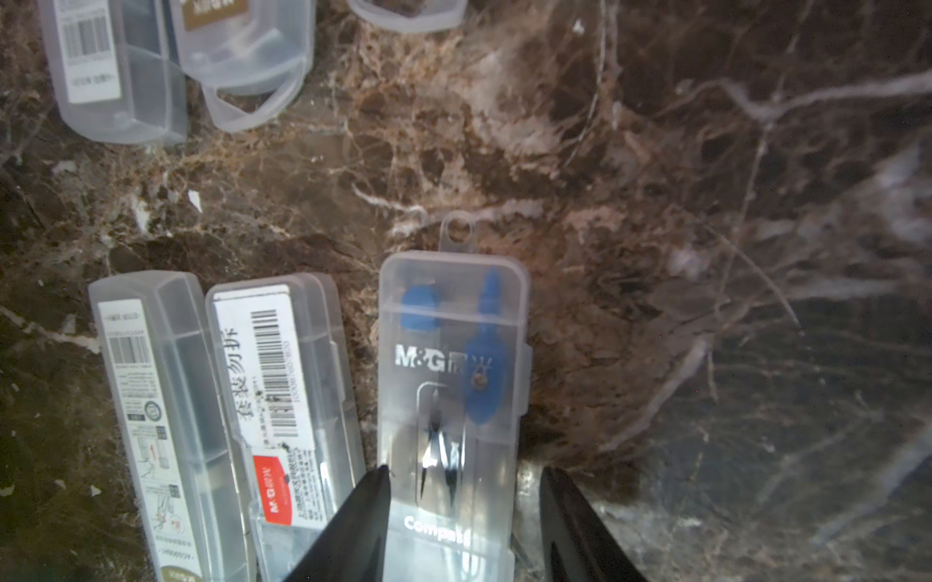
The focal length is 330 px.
To line up with the white label seen at (85, 27), the gripper must shift left.
Measured along the approach axis, the fingertips are short of the white label seen at (85, 27) by seven centimetres.
Pointing the TCP at the white label seen at (85, 27) means moving it in the image up.
